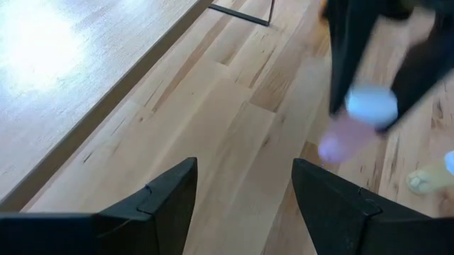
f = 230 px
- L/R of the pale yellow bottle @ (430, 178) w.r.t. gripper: right
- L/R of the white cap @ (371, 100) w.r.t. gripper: right
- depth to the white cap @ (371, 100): 13.7 centimetres
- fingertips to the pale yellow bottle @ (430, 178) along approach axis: 10.7 centimetres
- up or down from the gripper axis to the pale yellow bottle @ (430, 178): down
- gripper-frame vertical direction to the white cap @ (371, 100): up
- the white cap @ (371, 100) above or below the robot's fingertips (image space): above
